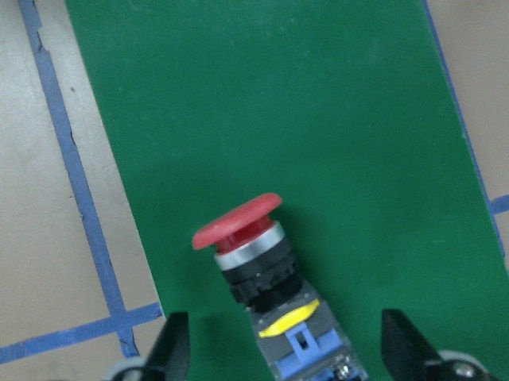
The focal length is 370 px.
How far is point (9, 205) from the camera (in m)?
0.23
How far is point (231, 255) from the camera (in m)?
0.14
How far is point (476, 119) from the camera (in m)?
0.23
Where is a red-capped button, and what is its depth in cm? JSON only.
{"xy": [242, 224], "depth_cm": 13.6}
